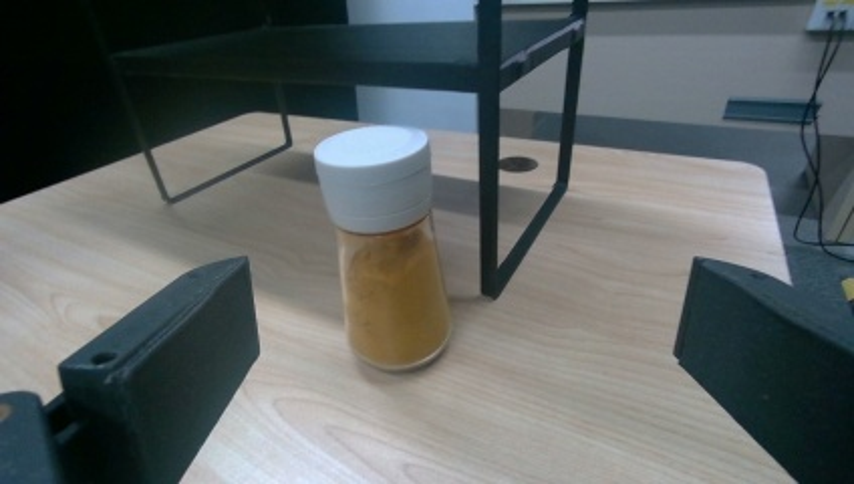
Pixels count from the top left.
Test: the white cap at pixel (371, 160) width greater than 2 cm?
Yes
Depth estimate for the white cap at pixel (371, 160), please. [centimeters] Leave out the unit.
21.7
